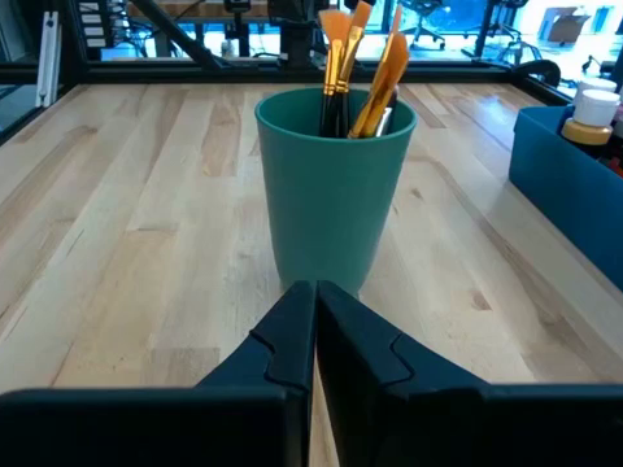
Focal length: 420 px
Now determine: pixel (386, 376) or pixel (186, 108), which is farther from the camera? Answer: Pixel (186, 108)
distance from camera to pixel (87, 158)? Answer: 43.6 cm
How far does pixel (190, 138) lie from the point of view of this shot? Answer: 49.4 cm
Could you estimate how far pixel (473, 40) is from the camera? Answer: 442.7 cm
